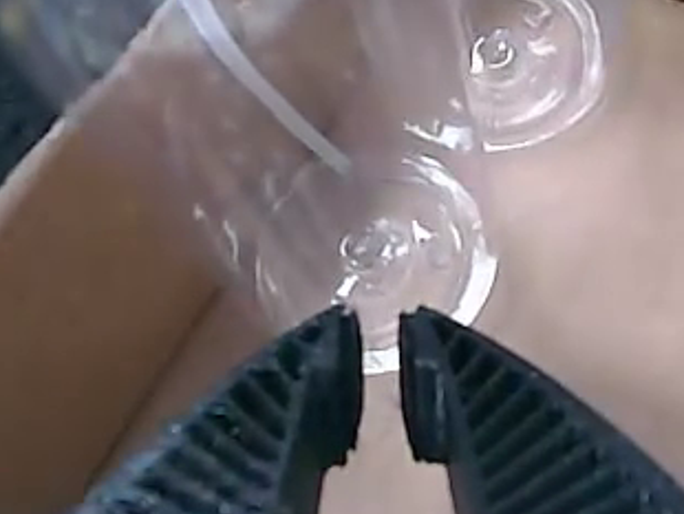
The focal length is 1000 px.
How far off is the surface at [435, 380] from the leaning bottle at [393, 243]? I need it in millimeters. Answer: 51 millimeters
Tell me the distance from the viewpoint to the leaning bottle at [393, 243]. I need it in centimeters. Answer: 16.3 centimeters
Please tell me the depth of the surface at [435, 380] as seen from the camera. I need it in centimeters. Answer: 11.4 centimeters
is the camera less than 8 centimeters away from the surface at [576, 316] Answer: no
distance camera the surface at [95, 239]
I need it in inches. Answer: 5.4 inches
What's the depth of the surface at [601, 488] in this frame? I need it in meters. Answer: 0.096 meters
